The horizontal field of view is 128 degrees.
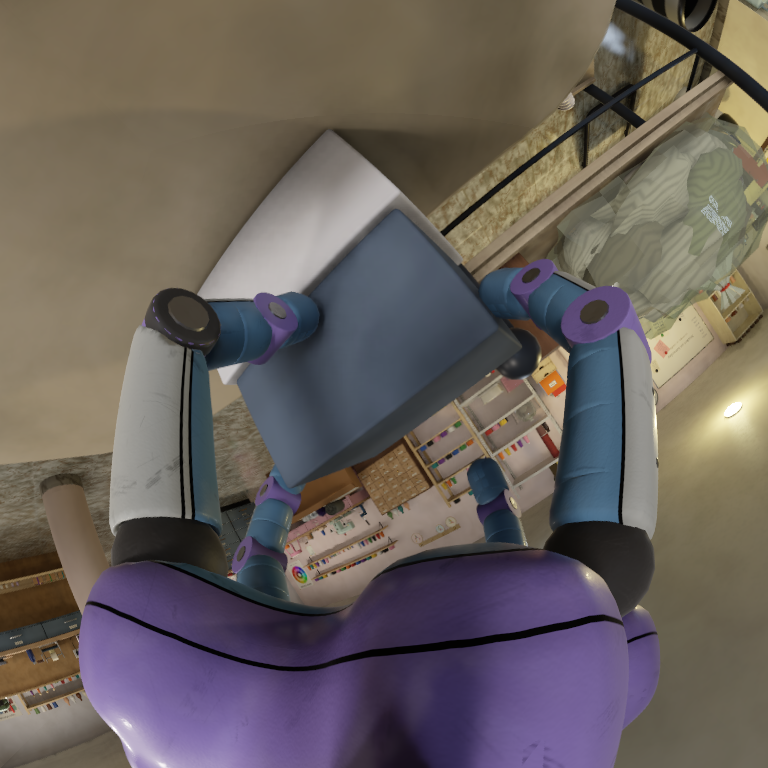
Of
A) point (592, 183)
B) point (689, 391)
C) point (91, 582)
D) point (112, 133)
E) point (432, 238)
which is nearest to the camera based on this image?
point (112, 133)

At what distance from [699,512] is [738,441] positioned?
0.704m

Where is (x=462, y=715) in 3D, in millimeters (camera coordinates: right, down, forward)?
(6, 26, 18)

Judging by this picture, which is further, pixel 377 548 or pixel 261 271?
pixel 377 548

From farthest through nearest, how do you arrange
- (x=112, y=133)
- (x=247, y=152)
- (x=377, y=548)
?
1. (x=377, y=548)
2. (x=247, y=152)
3. (x=112, y=133)

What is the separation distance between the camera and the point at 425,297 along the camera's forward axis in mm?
130

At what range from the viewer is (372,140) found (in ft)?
0.555

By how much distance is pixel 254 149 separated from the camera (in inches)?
5.38

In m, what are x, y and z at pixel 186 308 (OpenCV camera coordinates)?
(-0.053, -0.020, 0.080)

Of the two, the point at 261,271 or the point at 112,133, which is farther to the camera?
the point at 261,271

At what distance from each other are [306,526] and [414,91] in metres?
6.052

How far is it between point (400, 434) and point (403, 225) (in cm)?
12.7

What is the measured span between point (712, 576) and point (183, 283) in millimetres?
1980

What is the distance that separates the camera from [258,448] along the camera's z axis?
293.9 centimetres

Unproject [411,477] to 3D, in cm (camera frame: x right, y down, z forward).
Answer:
(39.8, 135.2, 485.1)

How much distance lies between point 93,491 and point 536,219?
2.740m

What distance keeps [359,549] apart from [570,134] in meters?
6.300

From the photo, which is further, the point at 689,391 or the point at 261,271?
the point at 689,391

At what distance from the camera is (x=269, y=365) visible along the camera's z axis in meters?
0.171

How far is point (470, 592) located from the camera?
0.088ft

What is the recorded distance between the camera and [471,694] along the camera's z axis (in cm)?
1.9

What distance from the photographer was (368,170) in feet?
0.443

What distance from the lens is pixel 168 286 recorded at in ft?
0.585
